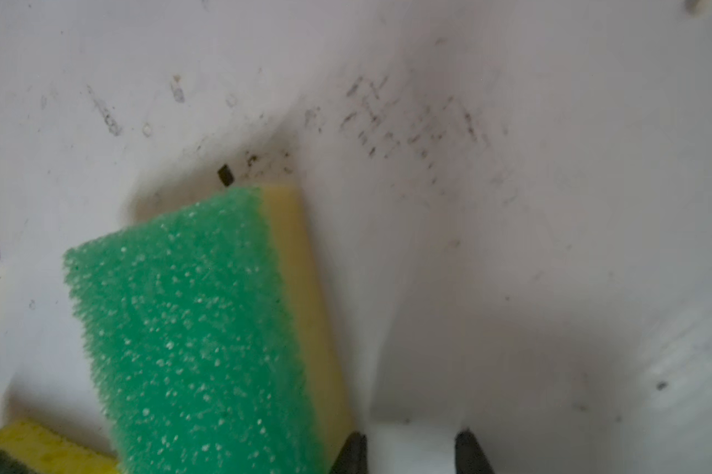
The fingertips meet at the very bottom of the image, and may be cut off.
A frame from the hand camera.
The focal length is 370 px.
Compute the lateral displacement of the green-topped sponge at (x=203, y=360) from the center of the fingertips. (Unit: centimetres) 5.3 cm left to line up with the green-topped sponge at (x=203, y=360).
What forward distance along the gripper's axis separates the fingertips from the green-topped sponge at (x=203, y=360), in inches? Close to 0.4 in.
